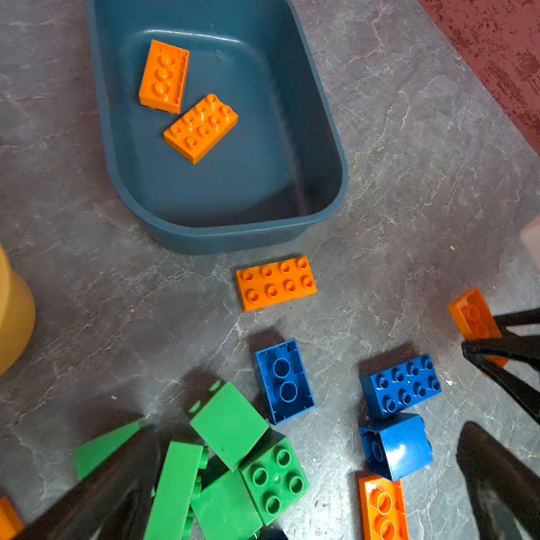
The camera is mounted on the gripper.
(1) In the camera image, is it false that the blue brick at (403, 385) isn't on the green brick at (229, 424)'s right?
(A) no (B) yes
Solution: (B) yes
(2) Suppose the image were accidentally flipped left-to-right. On which side of centre would the blue brick at (403, 385) then be, left or right?
(A) right (B) left
Solution: (B) left
(3) If the green brick at (229, 424) slid a bit rightward in the camera's view, would the room between it and the gripper become smaller or larger?
(A) smaller (B) larger
Solution: (A) smaller
(4) With y growing downward, would a filter keeping objects whose y is greater than the y of the blue lego at (283, 381) keep the orange brick at (163, 81)?
(A) yes (B) no
Solution: (B) no
(5) Measured horizontally, which is nearer the left border of the photo: the orange brick at (163, 81) or the blue lego at (283, 381)?
(A) the orange brick (B) the blue lego
Solution: (A) the orange brick
(6) If objects in the photo were listed from top to bottom, which of the orange brick at (163, 81) or the green brick at (229, 424) would come earlier?
(A) the green brick (B) the orange brick
Solution: (B) the orange brick
